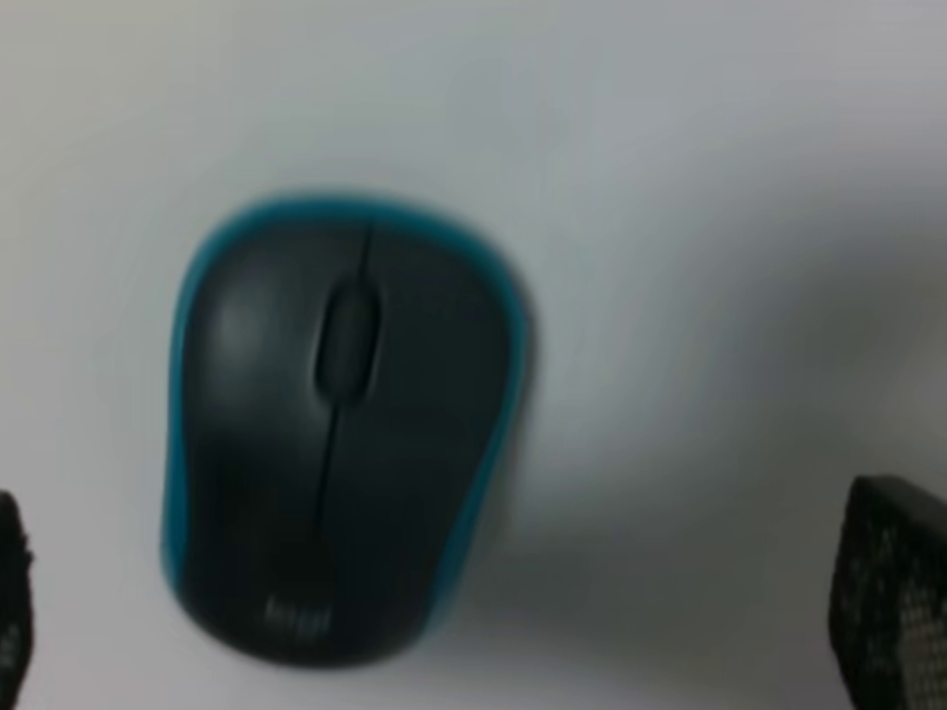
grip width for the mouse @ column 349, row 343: 2.1 inches
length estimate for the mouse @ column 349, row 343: 3.0 inches
